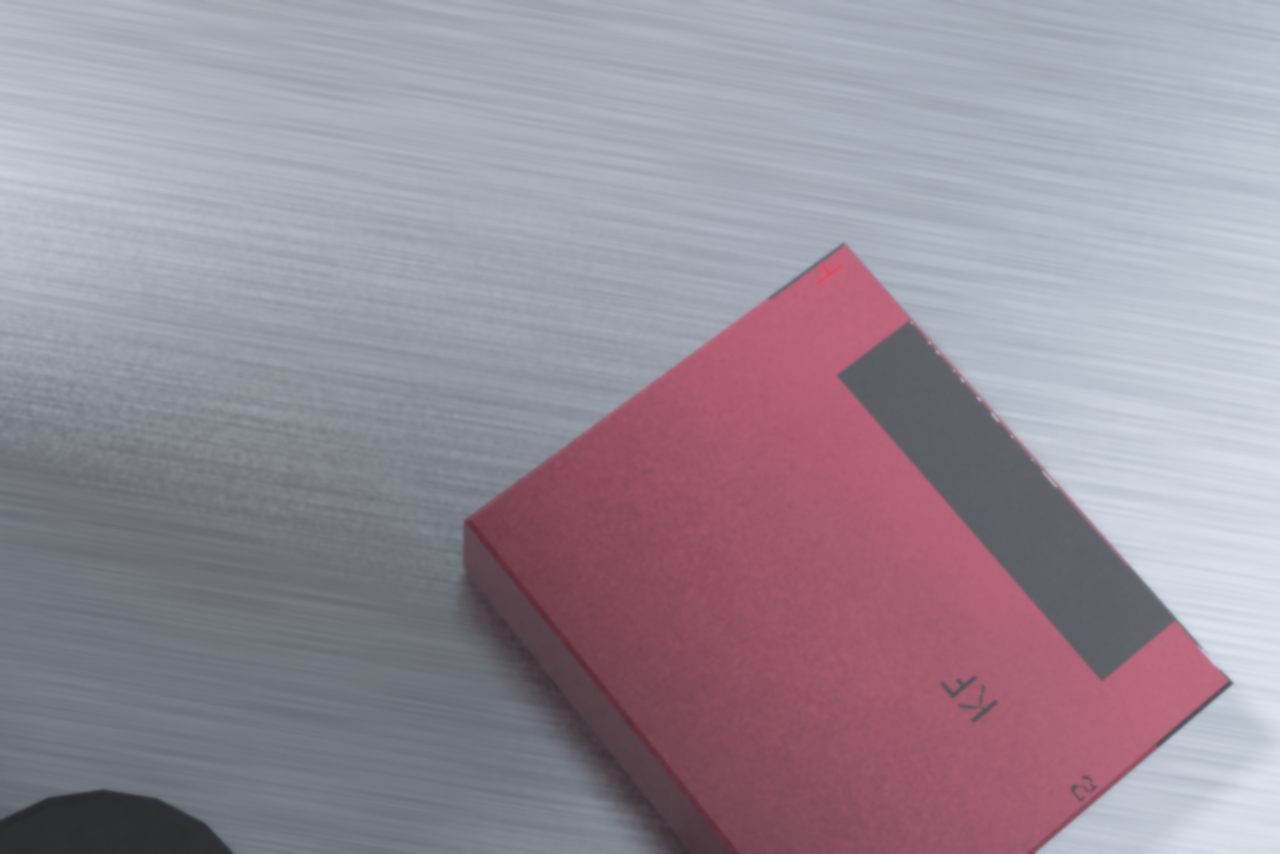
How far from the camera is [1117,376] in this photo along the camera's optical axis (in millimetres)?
370

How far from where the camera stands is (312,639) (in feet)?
1.132

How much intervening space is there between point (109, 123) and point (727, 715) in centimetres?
14.5

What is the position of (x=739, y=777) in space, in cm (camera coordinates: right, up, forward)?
(1.4, -4.9, 31.6)

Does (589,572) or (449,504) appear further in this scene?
(449,504)

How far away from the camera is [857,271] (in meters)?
0.344

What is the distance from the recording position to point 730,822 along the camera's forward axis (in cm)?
31.4

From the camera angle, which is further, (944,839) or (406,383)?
(406,383)

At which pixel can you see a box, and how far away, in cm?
(836, 596), 32.6 cm

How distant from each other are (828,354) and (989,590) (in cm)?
4.3

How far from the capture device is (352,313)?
1.193ft

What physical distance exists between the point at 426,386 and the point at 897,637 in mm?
88

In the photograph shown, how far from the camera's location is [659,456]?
1.086 feet

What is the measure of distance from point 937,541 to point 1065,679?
1.06 inches

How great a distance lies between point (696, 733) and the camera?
31.8cm

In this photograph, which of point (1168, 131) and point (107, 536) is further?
point (1168, 131)

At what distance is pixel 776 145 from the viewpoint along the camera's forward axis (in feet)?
1.245

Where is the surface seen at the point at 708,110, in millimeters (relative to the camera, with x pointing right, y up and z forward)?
(12, 54, 381)
